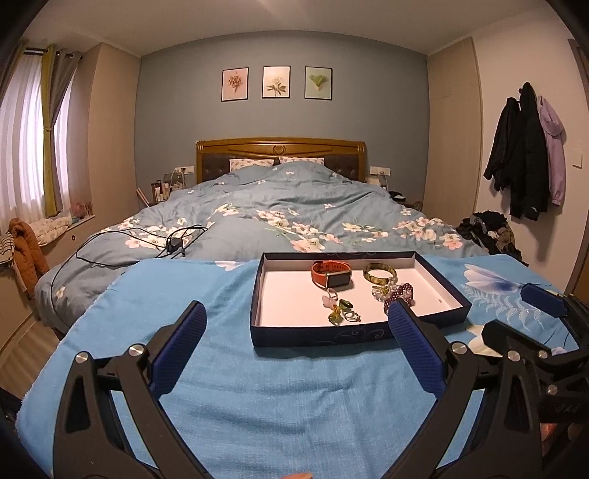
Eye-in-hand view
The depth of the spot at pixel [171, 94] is 193.9 centimeters.
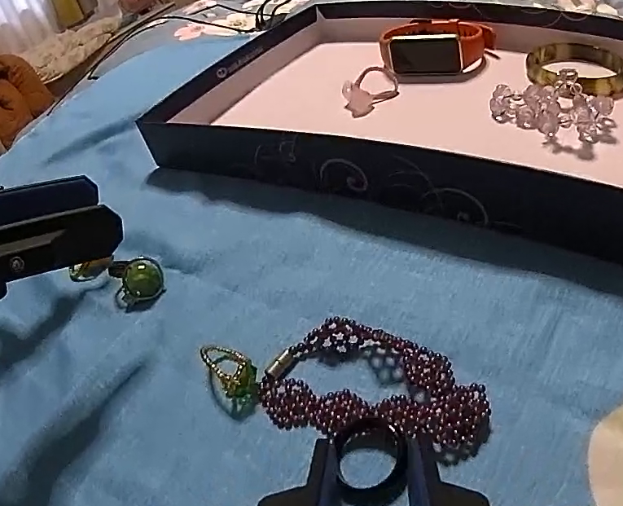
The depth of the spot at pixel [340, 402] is 14.2 centimeters.
